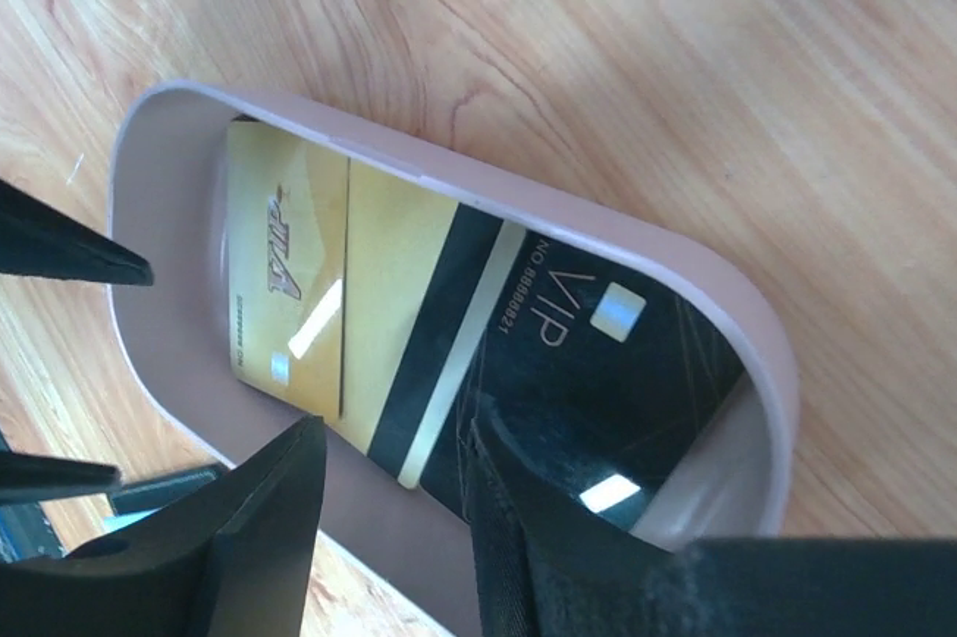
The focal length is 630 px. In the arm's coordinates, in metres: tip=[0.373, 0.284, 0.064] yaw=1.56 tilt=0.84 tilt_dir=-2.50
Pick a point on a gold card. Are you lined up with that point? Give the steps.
Gold card: at (289, 175)
Spot straight below the gripper: (448, 402)
Gap right in the picture ≈ -0.054 m
Gap up in the picture ≈ 0.060 m
Picture right, in the arm's axes = (cos(yaw), sin(yaw)) = (cos(1.56), sin(1.56)) = (0.011, 1.000)
Picture up, in the arm's axes = (-sin(yaw), cos(yaw)) = (-1.000, 0.011)
Move = gap right × picture right + gap up × picture up = -0.054 × (0.011, 1.000) + 0.060 × (-1.000, 0.011) = (-0.061, -0.053) m
Goal = tip + move = (0.373, 0.284) + (-0.061, -0.053) = (0.312, 0.231) m
Length of the move = √((-0.061)² + (-0.053)²) = 0.081 m
Lined up (within 0.02 m)? 0.081 ≥ 0.02, so no
